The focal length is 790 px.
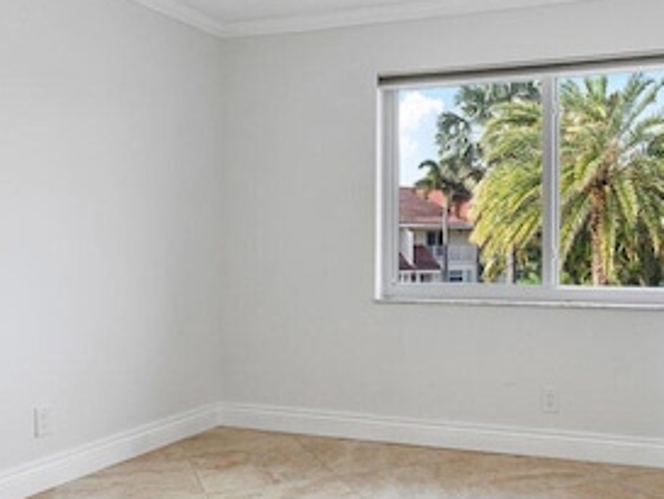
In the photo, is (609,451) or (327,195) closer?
(609,451)

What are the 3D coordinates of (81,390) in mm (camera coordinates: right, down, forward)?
(-1111, 643, 3738)

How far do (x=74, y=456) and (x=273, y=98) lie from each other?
2.13 meters

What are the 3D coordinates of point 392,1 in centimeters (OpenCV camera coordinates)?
(33, -127, 406)

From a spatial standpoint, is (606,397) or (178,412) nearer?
(606,397)

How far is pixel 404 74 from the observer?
418cm

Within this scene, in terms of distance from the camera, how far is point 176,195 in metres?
4.32

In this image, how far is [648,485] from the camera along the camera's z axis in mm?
3235

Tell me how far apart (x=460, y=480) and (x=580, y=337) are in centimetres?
92

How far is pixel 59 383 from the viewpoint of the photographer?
3.63 m

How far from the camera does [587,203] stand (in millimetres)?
3810

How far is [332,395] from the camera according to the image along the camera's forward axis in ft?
14.2

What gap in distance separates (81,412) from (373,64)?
226cm

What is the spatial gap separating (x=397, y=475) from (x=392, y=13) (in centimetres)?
234

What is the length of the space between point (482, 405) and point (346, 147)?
1558 mm

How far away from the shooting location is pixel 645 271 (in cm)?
369

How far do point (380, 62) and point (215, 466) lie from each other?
2223mm

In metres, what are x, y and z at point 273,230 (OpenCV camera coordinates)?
(-0.30, -0.11, 4.50)

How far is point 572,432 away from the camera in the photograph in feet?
12.1

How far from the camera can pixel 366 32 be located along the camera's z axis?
4.26m
